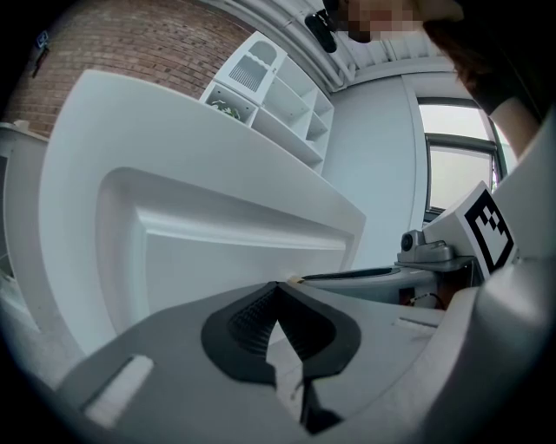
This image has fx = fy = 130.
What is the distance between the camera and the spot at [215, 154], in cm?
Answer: Somewhere near 7.6 centimetres.
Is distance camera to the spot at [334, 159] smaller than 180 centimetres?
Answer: Yep
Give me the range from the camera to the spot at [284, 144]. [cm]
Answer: About 99.6 centimetres.
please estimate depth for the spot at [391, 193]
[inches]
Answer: 35.7 inches from the camera.
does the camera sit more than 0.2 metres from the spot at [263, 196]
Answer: Nope
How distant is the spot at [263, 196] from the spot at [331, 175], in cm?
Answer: approx 148.0 centimetres
